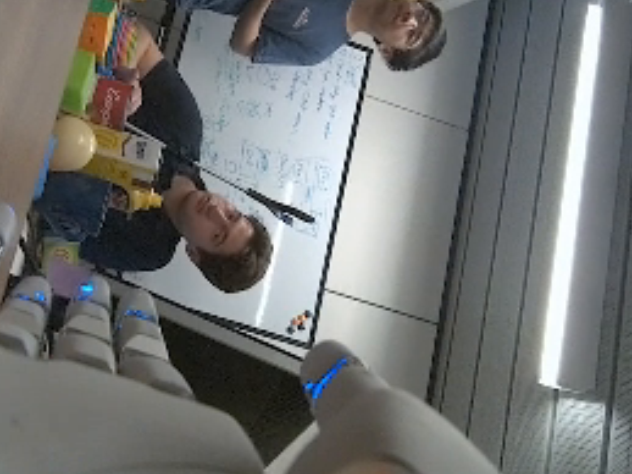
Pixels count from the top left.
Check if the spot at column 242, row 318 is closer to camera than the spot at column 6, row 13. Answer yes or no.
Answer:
No
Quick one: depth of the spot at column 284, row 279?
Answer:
The spot at column 284, row 279 sits about 213 centimetres away.
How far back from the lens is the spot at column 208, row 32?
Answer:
Depth: 212 centimetres.
